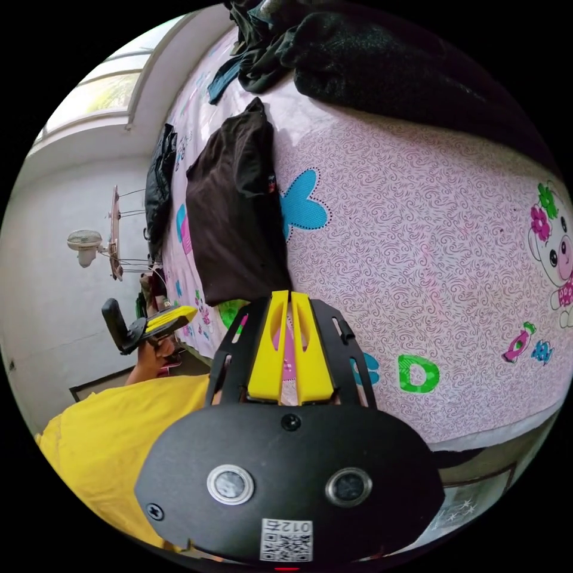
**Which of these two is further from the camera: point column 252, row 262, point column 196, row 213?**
point column 196, row 213

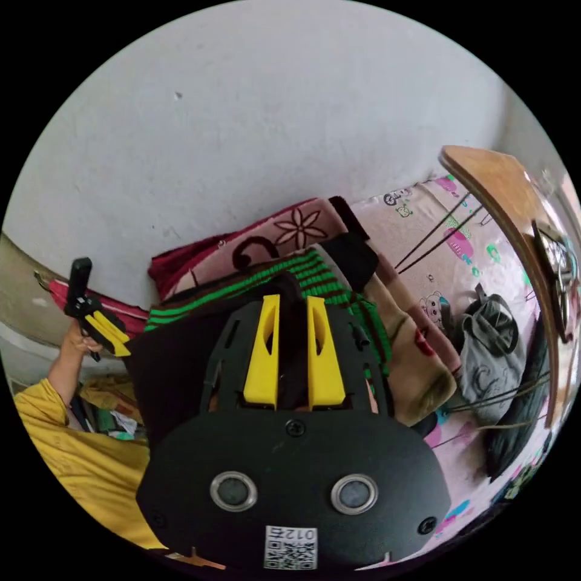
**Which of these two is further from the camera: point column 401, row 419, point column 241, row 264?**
point column 241, row 264

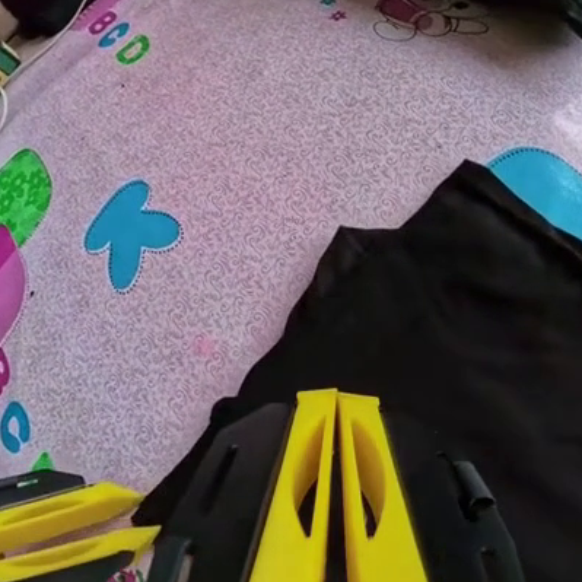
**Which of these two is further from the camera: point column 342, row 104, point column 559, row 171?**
point column 342, row 104

